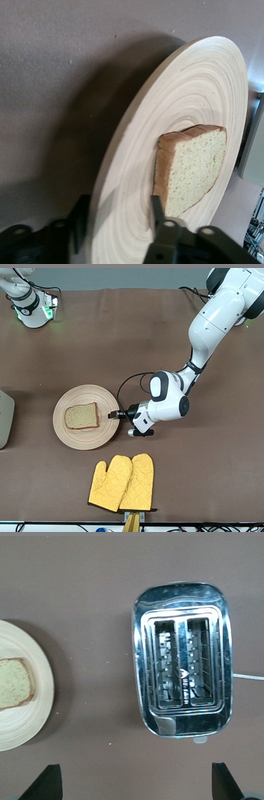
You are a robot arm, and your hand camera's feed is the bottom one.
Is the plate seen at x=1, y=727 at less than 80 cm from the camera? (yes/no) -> yes
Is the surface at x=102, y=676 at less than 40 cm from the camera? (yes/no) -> no
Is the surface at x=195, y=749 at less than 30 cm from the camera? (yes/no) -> no
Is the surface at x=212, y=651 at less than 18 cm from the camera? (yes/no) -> no
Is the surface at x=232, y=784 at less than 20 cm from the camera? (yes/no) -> yes
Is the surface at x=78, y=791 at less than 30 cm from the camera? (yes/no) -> no
